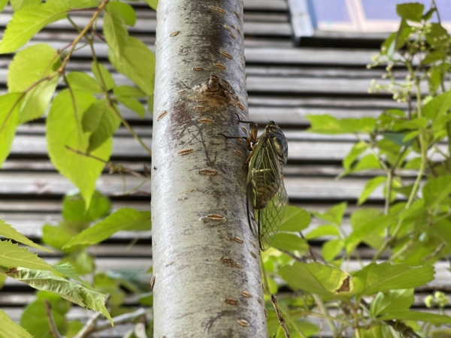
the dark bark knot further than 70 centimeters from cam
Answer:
Nope.
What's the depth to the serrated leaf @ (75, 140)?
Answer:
Looks like 49.8 centimeters.
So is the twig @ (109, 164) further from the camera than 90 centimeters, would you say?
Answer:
Nope.
